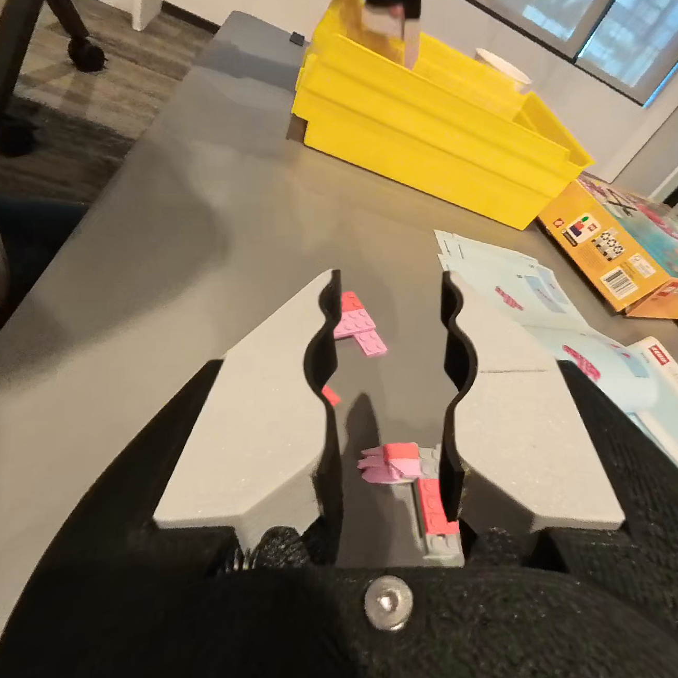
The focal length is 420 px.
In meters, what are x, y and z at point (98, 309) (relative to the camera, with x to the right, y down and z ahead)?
(-0.113, -0.015, 0.217)

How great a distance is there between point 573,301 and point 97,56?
203.4 centimetres

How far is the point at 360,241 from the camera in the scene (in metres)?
0.331

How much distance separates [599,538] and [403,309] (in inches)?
9.54

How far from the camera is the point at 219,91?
1.352ft

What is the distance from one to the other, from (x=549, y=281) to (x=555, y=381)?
369 mm

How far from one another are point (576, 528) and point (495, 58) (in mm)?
666

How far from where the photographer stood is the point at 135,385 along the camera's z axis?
200 mm

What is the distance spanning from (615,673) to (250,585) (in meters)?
0.042

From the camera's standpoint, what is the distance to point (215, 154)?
34.0 cm

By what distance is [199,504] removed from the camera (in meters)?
0.071

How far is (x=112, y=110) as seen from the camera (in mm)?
1586

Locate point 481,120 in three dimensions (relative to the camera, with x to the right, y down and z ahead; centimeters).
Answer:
(13.3, -20.2, 36.0)

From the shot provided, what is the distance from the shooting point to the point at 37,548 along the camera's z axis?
0.155 meters

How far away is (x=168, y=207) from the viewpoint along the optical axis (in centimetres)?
28.1

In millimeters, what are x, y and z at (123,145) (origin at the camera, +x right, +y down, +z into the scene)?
(-706, -657, 1476)

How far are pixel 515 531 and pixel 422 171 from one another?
1.329 feet

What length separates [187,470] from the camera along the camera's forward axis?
0.076m
